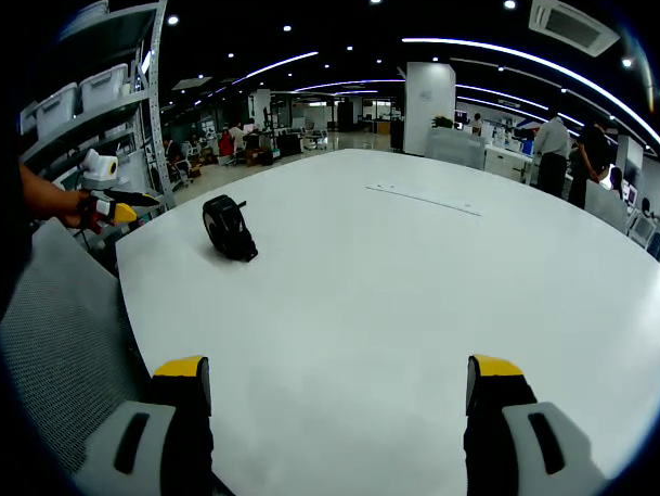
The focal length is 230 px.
<question>Is the tape measure near (228, 228) less than 0.6 m out from the lens? Return a boolean.</question>
<answer>true</answer>
<question>which is nearer, the spot at (499, 112) or the spot at (452, 198)</question>
<answer>the spot at (452, 198)</answer>
<question>Tell me if the spot at (288, 157) is nearer to the camera than 6 m. Return a boolean.</question>
<answer>true</answer>
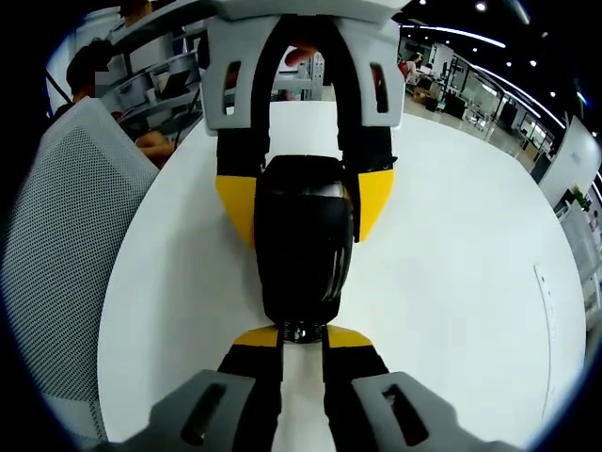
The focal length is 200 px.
<question>Is the spot at (422, 181) less than 0.11 m out from the lens? Return a boolean.</question>
<answer>false</answer>
<question>which is nearer, the case near (303, 240) or the spot at (343, 321)</question>
<answer>the case near (303, 240)</answer>
<question>Tell me if the spot at (435, 130) is nearer to the camera than 0.21 m. Return a boolean.</question>
<answer>false</answer>
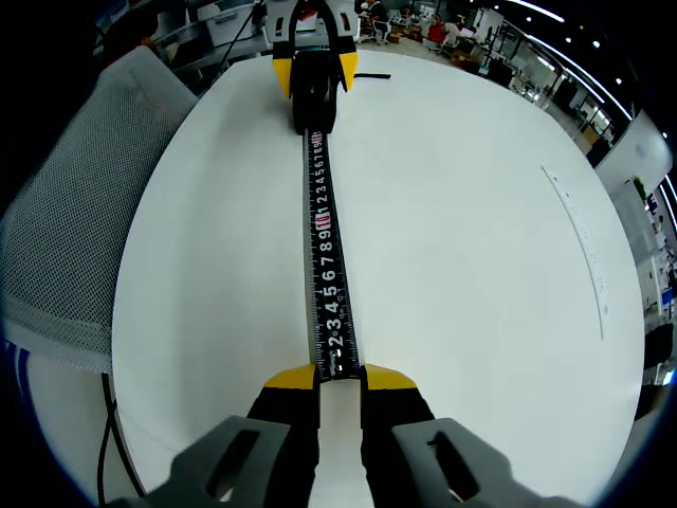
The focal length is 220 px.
<question>Is the spot at (237, 332) less than 0.062 m out from the lens? Return a boolean.</question>
<answer>false</answer>
<question>which is nearer, the spot at (331, 356) or the blade near (323, 242)</question>
<answer>the spot at (331, 356)</answer>
<question>Tell me if the case near (314, 90) is nearer to the camera than 0.4 m. Return a boolean.</question>
<answer>true</answer>
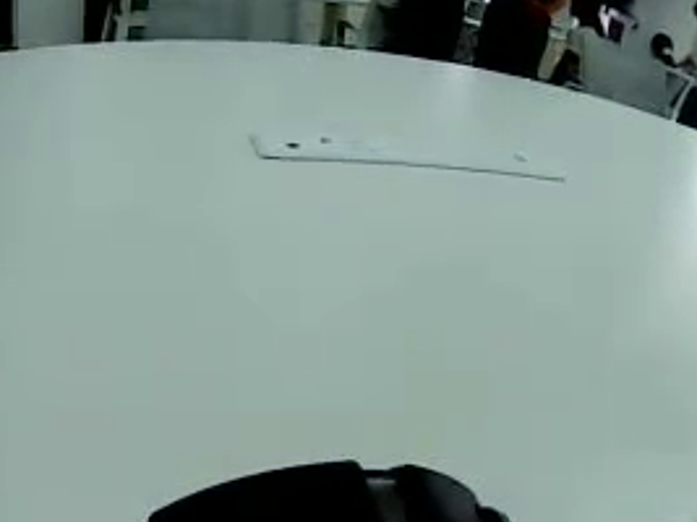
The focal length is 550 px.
<question>Is the spot at (170, 225) less than 0.7 m out from the lens? Return a boolean.</question>
<answer>true</answer>
<question>which is nearer, the spot at (293, 24) or the spot at (499, 220)</question>
<answer>the spot at (499, 220)</answer>
<question>Tell me if the spot at (523, 288) is nearer to the camera than 0.6 m. Return a boolean.</question>
<answer>true</answer>
